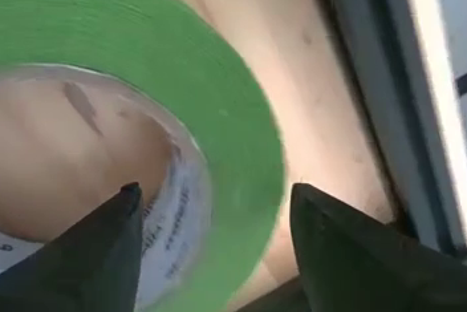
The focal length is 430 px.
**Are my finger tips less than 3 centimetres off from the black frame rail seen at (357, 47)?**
no

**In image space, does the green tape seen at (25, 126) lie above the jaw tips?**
yes

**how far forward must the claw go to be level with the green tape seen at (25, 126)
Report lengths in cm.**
3.7

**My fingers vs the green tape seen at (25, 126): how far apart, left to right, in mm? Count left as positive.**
62

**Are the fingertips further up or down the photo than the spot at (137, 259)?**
up

